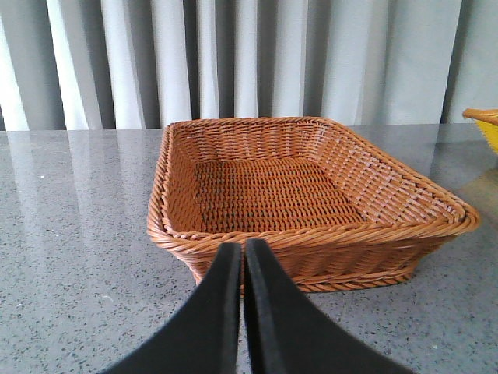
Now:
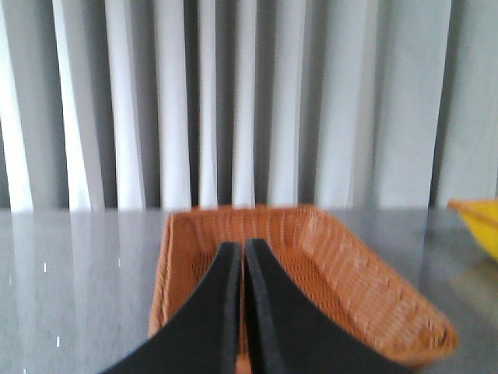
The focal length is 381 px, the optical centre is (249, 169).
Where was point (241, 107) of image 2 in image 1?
[243, 14]
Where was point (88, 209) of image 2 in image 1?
[85, 128]
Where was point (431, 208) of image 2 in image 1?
[443, 124]
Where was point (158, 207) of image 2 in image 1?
[158, 128]
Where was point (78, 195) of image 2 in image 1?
[74, 116]
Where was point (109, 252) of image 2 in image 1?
[108, 163]
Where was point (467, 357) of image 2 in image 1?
[482, 247]
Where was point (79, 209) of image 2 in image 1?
[76, 127]
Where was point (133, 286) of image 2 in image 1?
[134, 191]
